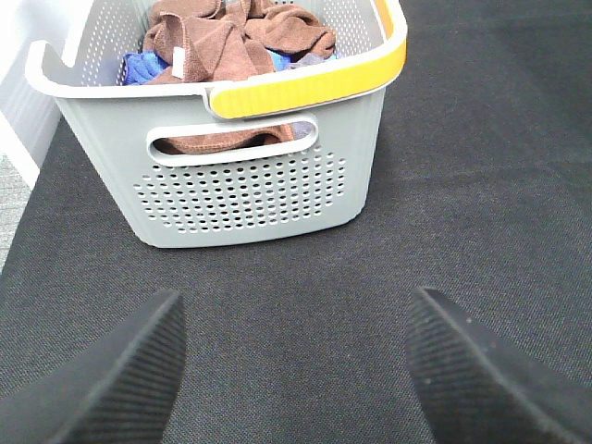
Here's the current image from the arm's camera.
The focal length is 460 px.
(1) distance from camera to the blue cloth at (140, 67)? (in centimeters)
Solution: 49.4 cm, roughly.
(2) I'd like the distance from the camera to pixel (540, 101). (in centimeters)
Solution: 55.6 cm or so.
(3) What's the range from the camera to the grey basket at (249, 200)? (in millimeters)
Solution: Roughly 381 mm from the viewpoint.
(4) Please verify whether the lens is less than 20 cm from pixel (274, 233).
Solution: No.
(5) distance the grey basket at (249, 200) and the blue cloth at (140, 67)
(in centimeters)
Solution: The distance is about 22.2 cm.
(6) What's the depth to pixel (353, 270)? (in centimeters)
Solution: The camera is 41.5 cm from pixel (353, 270).
